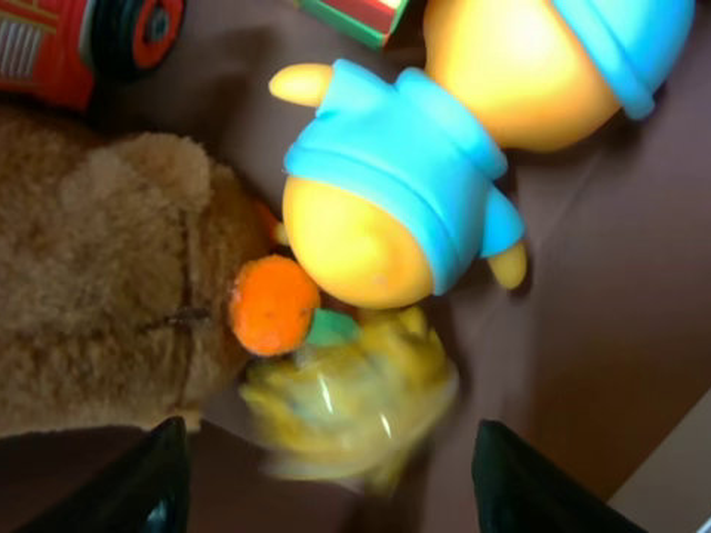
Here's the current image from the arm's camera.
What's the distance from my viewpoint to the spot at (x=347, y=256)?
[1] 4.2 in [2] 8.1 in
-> 1
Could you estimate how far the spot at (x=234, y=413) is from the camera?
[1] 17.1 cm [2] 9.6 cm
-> 1
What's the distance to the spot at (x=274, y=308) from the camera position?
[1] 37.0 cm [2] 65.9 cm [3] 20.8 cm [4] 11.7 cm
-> 4
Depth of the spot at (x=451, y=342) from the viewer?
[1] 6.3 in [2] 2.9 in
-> 1
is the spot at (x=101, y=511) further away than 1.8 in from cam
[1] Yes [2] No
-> 1
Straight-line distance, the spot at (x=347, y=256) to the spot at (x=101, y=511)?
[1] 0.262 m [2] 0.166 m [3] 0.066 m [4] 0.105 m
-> 3
